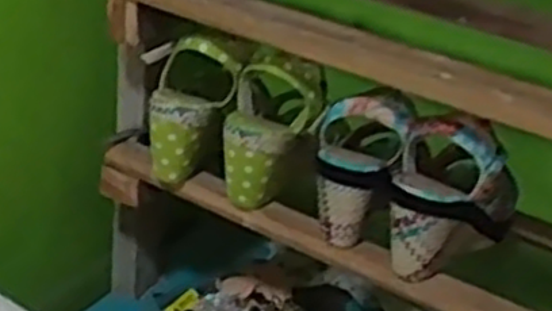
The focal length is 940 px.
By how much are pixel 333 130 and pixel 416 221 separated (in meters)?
0.225

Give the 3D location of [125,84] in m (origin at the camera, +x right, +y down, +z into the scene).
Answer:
(-0.164, -0.077, 1.013)

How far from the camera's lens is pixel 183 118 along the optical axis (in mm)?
872

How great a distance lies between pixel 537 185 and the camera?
1.024 m

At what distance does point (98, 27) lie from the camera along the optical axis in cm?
94.9

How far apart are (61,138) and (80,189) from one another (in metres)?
0.078

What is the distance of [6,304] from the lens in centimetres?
86.6

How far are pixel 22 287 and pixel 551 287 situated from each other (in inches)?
21.74

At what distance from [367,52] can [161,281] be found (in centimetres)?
51.3

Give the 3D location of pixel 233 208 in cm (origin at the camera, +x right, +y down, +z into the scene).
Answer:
(-4.1, 5.1, 90.1)

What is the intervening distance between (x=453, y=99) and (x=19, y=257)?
48.5 centimetres

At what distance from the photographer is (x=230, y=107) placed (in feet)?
3.007

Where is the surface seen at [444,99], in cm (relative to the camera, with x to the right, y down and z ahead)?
(13.2, -4.4, 76.4)

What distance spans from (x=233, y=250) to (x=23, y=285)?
0.348 meters

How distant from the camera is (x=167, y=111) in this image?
871mm

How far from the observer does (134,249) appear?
1.094 meters

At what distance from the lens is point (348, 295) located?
1.169 m

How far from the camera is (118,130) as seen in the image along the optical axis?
104.0 cm
